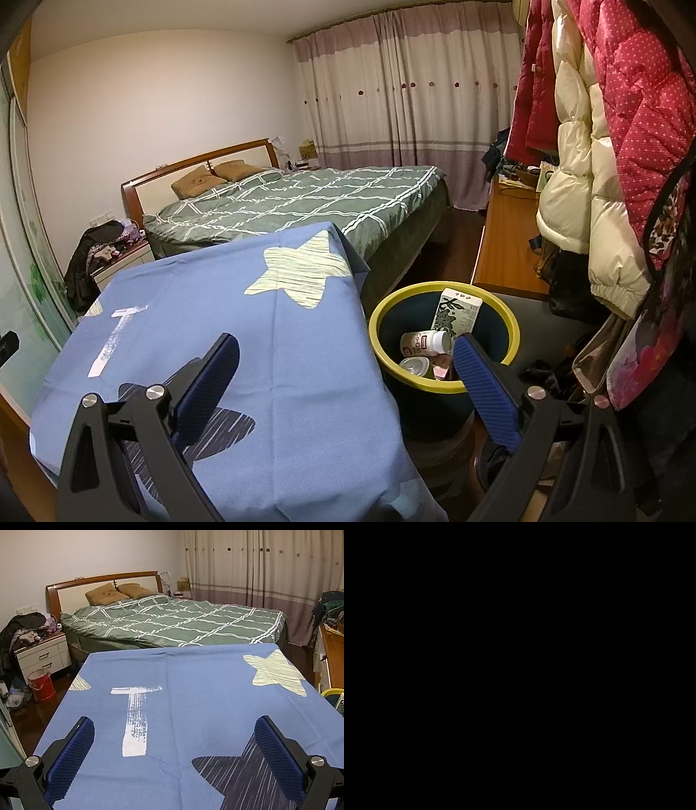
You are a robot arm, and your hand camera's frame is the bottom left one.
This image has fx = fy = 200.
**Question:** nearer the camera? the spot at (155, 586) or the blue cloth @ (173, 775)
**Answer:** blue cloth @ (173, 775)

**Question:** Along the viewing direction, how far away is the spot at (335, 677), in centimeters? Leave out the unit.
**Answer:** 77

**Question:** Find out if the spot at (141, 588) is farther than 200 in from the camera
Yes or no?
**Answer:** no

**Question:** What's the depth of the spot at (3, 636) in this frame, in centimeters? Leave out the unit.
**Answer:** 140

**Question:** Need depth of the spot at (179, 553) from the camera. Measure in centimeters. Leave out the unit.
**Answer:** 331

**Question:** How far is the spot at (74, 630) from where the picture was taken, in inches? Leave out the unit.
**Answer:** 69

